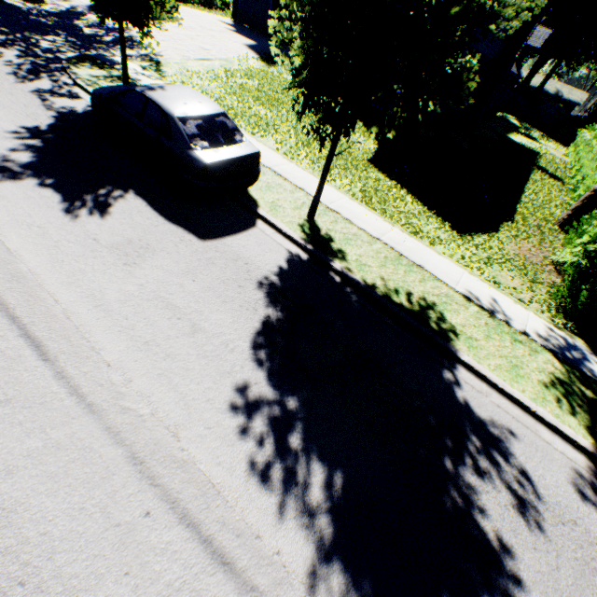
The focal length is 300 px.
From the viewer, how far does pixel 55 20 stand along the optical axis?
13.8m

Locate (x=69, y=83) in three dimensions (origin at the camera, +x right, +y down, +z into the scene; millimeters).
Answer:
(-7294, -6849, 9508)

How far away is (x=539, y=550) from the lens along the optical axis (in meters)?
3.76

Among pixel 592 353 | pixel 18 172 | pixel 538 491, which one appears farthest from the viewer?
pixel 592 353

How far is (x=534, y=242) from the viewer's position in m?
10.2

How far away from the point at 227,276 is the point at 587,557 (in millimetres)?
6530

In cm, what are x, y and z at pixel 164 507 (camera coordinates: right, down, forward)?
(-136, 212, 303)

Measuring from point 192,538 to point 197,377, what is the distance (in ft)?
5.72

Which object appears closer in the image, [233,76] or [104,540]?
[104,540]

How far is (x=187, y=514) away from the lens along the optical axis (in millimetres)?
3043

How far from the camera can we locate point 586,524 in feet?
13.7

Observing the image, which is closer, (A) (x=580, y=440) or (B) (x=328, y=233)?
(A) (x=580, y=440)

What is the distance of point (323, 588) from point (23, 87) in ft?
43.1

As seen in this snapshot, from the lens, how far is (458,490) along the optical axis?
13.1 feet

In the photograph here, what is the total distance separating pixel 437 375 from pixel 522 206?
1000 cm

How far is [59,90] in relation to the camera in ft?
29.3

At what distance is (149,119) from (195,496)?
23.5 feet

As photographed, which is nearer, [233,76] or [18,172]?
[18,172]

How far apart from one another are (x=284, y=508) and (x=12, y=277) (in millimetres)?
4861

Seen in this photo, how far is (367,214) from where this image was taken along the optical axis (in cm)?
880

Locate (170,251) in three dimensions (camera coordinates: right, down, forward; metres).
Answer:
(-2.39, -0.88, 5.57)

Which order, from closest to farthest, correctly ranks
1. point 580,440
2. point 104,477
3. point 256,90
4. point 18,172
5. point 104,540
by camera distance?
1. point 104,540
2. point 104,477
3. point 580,440
4. point 18,172
5. point 256,90

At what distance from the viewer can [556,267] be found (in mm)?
9727
